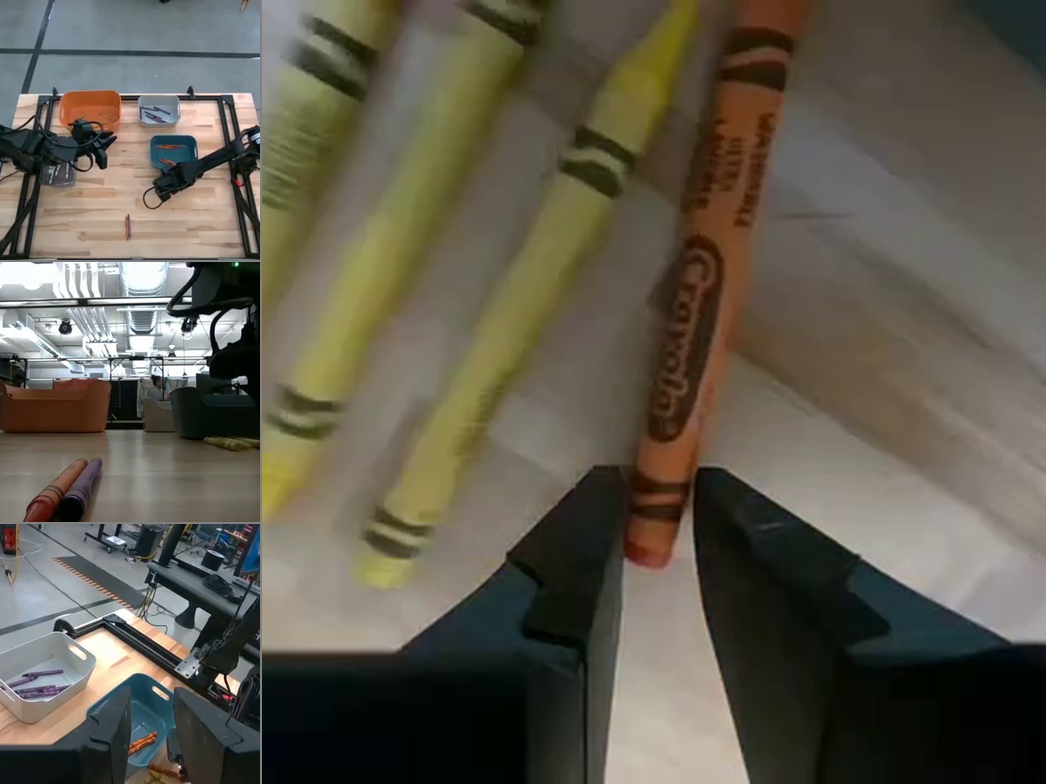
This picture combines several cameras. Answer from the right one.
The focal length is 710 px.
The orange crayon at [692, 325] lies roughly 2.9 centimetres from the fingertips.
